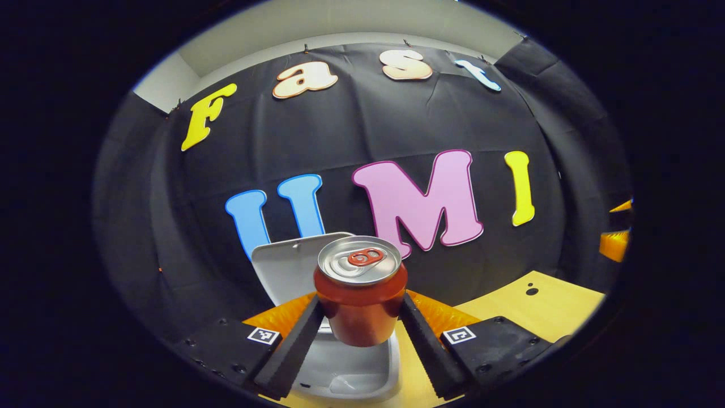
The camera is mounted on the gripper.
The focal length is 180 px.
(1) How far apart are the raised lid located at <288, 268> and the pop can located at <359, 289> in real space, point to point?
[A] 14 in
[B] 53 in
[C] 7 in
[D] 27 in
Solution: C
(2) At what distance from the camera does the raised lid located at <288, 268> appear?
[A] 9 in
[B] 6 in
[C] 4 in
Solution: A
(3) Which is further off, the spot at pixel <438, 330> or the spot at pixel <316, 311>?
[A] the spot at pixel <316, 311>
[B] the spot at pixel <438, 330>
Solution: A
